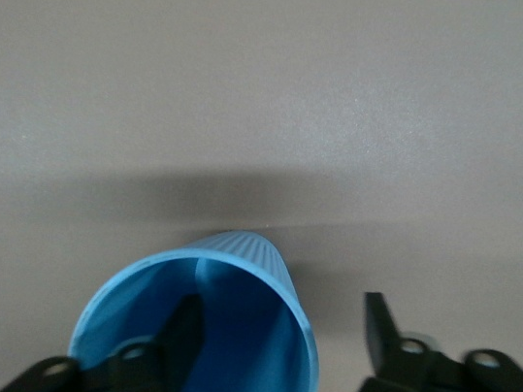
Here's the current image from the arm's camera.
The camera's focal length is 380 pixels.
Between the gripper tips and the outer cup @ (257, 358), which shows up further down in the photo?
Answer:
the outer cup @ (257, 358)
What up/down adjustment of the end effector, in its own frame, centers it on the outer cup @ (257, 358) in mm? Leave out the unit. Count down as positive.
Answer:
+38
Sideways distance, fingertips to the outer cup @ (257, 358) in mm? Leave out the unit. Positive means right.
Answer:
-15
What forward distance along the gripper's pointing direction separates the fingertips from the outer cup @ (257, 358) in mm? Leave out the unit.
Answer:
22
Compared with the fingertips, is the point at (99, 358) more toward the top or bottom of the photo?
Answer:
bottom
